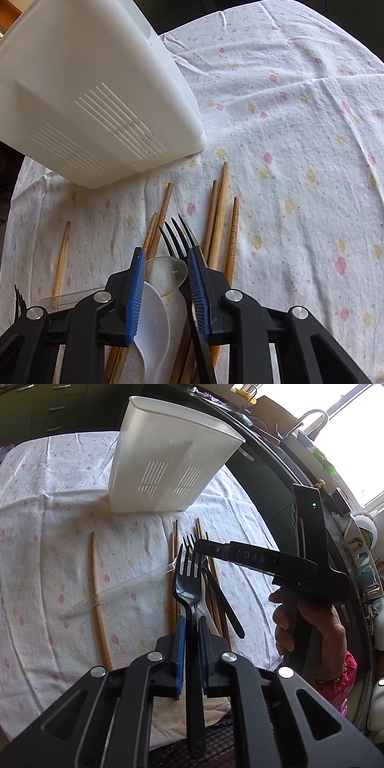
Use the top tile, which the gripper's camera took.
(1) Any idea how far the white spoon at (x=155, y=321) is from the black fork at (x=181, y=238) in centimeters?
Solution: approx. 6.3 centimeters
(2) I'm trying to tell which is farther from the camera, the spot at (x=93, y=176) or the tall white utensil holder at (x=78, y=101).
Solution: the spot at (x=93, y=176)
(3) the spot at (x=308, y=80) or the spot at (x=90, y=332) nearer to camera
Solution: the spot at (x=90, y=332)
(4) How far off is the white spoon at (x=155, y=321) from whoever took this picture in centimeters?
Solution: approx. 13.4 centimeters
